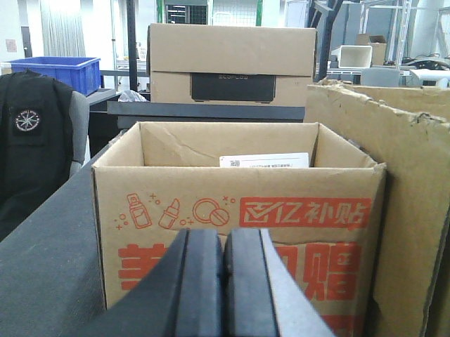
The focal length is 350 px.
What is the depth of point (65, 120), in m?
1.14
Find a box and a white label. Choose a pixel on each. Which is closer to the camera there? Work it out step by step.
Box: at (226, 64), depth: about 90.3 cm
White label: at (291, 161), depth: about 34.9 cm
Depths: 34.9 < 90.3
Answer: white label
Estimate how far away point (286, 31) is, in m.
0.90
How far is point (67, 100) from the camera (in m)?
1.14
